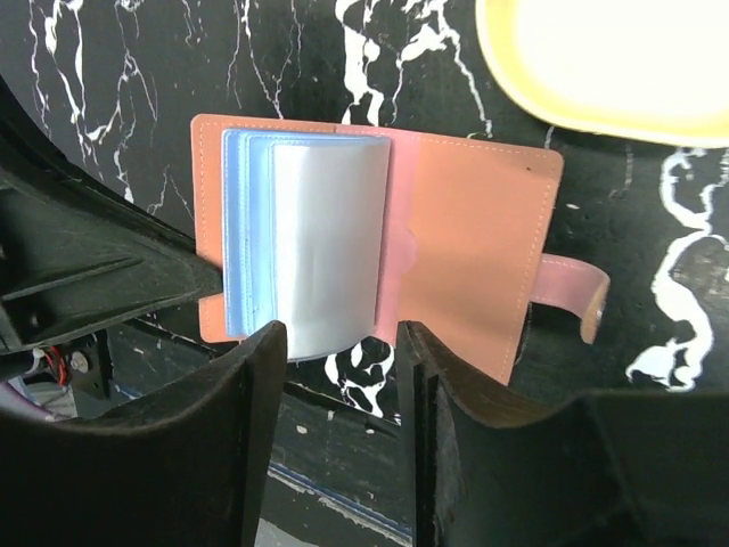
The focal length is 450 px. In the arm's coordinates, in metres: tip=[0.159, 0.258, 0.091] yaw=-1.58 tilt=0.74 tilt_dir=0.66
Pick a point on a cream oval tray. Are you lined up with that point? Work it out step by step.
Cream oval tray: pixel (633, 68)
Where the gripper would land if it went straight down: (416, 274)
Offset right in the picture: about 0.074 m
Offset up in the picture: about 0.084 m
Picture right, in the arm's axes = (cos(yaw), sin(yaw)) = (cos(-1.58), sin(-1.58)) = (-0.009, -1.000)
Picture up, in the arm's axes = (-sin(yaw), cos(yaw)) = (1.000, -0.009)
Move = offset right * picture right + offset up * picture up = 0.074 * (-0.009, -1.000) + 0.084 * (1.000, -0.009) = (0.083, -0.075) m
Goal = tip + move = (0.159, 0.258) + (0.083, -0.075) = (0.242, 0.183) m
Length of the move = sqrt(0.083^2 + (-0.075)^2) = 0.112 m
Lined up (within 0.02 m)? 0.112 >= 0.02, so no
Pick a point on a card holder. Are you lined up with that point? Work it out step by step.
Card holder: pixel (302, 193)
Where the gripper would land if it went straight down: (416, 274)
Offset right in the picture: about -0.031 m
Offset up in the picture: about 0.039 m
Picture right, in the arm's axes = (cos(yaw), sin(yaw)) = (cos(-1.58), sin(-1.58)) = (-0.009, -1.000)
Picture up, in the arm's axes = (-sin(yaw), cos(yaw)) = (1.000, -0.009)
Move = offset right * picture right + offset up * picture up = -0.031 * (-0.009, -1.000) + 0.039 * (1.000, -0.009) = (0.039, 0.031) m
Goal = tip + move = (0.159, 0.258) + (0.039, 0.031) = (0.198, 0.289) m
Length of the move = sqrt(0.039^2 + 0.031^2) = 0.050 m
Lined up (within 0.02 m)? 0.050 >= 0.02, so no
